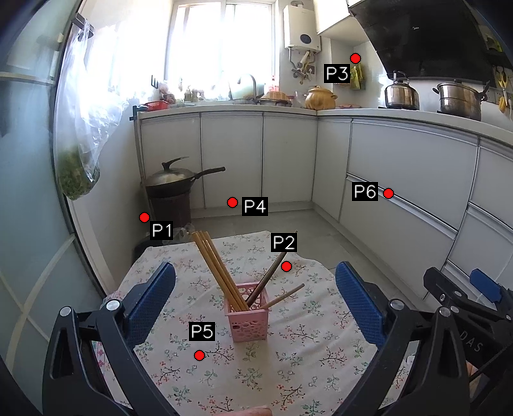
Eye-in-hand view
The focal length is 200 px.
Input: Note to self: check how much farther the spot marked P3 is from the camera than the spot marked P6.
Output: 52.6 cm.
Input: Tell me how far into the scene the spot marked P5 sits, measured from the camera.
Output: 29.1 cm.
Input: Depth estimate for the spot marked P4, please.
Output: 141.2 cm.
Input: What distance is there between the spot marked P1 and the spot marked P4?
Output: 63.1 cm.
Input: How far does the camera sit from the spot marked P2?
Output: 54.6 cm.
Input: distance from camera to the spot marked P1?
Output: 112.8 cm.
